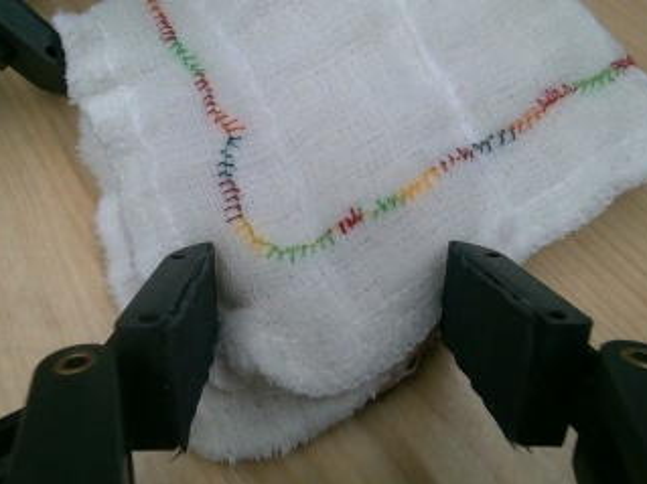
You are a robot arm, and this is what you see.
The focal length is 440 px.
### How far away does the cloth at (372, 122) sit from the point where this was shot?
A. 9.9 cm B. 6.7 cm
A. 9.9 cm

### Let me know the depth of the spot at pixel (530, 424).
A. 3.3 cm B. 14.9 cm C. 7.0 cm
C. 7.0 cm

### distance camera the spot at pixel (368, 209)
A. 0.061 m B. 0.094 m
B. 0.094 m

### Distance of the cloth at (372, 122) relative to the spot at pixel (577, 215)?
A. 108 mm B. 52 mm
B. 52 mm

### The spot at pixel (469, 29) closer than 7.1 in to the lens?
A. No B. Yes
B. Yes

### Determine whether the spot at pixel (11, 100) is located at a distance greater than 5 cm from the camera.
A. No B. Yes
B. Yes

